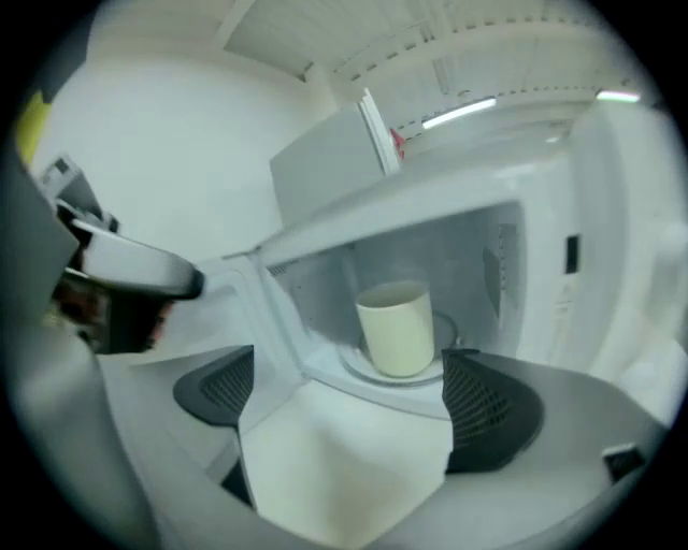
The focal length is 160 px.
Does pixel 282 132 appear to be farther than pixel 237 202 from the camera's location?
Yes

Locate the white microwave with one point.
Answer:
(505, 269)

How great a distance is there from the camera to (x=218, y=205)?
0.593 metres

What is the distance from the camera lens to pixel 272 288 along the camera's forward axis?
256 millimetres

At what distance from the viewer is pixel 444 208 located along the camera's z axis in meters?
0.102

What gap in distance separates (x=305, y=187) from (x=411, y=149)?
358.2 centimetres

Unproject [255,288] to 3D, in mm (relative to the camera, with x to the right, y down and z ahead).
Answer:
(-138, 23, 235)

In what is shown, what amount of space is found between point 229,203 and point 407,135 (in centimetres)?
369.0

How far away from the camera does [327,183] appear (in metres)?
0.600

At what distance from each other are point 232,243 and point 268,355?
60.1cm

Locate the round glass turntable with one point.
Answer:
(360,374)

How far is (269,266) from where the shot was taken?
25.2 cm

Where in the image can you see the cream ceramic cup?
(398, 329)

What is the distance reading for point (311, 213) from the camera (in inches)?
26.52

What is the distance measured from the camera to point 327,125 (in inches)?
20.63

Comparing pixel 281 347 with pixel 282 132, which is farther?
pixel 282 132

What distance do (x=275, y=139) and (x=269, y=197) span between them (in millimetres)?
467

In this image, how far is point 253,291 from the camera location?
0.232 meters

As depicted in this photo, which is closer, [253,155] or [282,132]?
[253,155]

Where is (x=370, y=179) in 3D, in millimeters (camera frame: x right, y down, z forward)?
(90, -330, 523)
